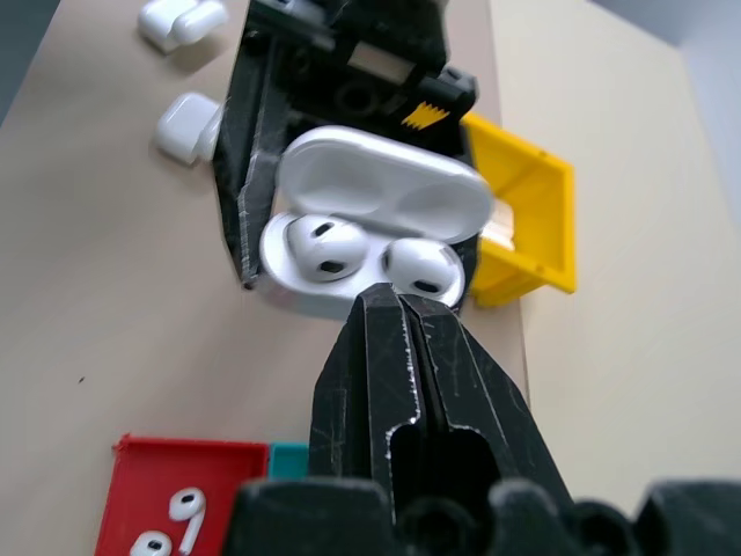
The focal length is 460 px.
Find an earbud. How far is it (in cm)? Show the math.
Position in the image: (328, 246)
Endpoints: (288, 249), (367, 249)
Size in pixels = 367 − 288 = 79 px
Actual size ≈ 1.7 cm
Depth = focal length × actual size / size in pixels = 460 × 1.7 / 79 = 9.9 cm
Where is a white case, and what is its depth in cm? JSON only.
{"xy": [395, 188], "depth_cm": 10.6}
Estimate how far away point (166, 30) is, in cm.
31.6
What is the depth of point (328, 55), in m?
0.12
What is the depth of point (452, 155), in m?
0.14
